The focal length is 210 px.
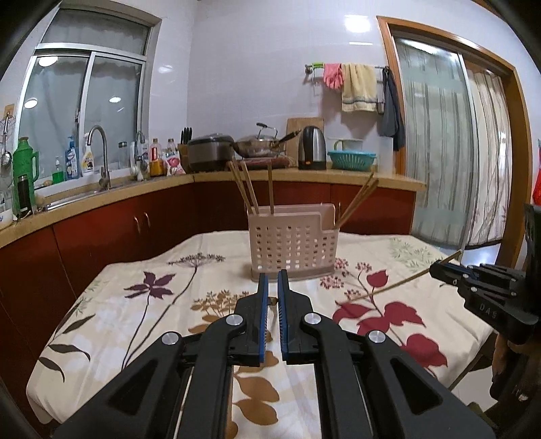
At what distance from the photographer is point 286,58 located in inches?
45.29

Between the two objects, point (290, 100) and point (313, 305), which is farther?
point (290, 100)

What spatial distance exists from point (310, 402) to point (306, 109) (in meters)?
1.490

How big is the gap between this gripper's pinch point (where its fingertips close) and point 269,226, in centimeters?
25.6

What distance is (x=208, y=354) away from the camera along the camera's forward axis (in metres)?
0.057

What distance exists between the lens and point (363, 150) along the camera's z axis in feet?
3.934

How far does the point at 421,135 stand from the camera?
3.896ft

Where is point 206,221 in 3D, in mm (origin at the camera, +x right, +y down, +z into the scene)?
(-361, -36, 1116)

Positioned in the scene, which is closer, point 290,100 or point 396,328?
point 396,328

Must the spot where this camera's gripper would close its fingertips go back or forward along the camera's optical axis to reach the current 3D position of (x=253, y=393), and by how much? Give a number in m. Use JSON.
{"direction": "forward", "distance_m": 0.056}

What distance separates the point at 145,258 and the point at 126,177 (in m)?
0.719

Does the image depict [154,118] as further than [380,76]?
Yes

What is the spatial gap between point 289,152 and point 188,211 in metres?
0.754

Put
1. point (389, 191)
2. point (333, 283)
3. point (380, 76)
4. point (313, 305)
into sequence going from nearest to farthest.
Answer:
point (313, 305) → point (333, 283) → point (389, 191) → point (380, 76)

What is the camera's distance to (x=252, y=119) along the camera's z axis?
55.17 inches

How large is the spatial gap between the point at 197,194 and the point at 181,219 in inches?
6.71

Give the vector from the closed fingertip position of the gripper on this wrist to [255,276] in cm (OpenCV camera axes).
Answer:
(-3.3, 6.8, 29.3)

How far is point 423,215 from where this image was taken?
136.4cm

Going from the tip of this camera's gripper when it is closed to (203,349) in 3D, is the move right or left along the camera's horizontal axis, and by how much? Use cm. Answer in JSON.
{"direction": "left", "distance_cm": 2.3}

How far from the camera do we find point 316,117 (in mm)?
1242

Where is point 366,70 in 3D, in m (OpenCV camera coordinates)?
(0.604, -1.006, 0.936)

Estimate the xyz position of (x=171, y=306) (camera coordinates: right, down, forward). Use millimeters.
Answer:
(-188, 148, 335)

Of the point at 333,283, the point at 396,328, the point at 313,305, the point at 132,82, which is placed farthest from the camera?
the point at 132,82

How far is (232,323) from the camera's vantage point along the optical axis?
0.075 meters

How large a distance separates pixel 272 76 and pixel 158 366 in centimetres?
166.4

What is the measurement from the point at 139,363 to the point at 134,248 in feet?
2.807

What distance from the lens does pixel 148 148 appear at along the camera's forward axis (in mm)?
1167
